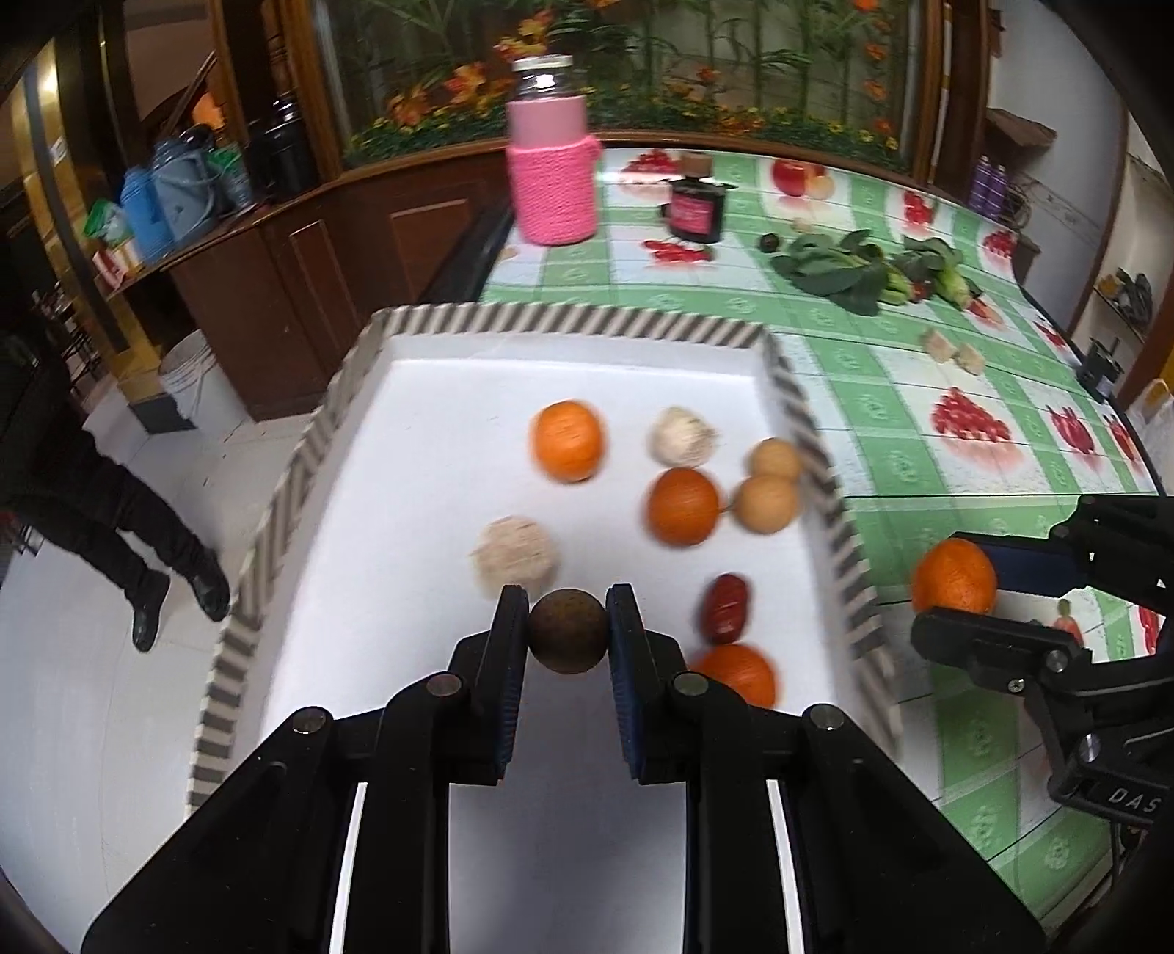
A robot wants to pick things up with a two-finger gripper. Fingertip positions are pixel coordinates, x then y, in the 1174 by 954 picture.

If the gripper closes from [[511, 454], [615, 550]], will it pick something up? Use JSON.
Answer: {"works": false, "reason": "slips"}

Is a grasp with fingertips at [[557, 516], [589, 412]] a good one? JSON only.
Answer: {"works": true}

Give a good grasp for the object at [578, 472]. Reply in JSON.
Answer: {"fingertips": [[509, 458], [629, 458]]}

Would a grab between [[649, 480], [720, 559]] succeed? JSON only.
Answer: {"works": true}

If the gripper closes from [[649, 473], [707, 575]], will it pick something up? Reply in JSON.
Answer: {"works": true}

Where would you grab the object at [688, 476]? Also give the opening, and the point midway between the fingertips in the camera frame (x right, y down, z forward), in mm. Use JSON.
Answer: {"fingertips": [[627, 468], [736, 578]], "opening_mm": 67, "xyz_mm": [46, 16, 180]}

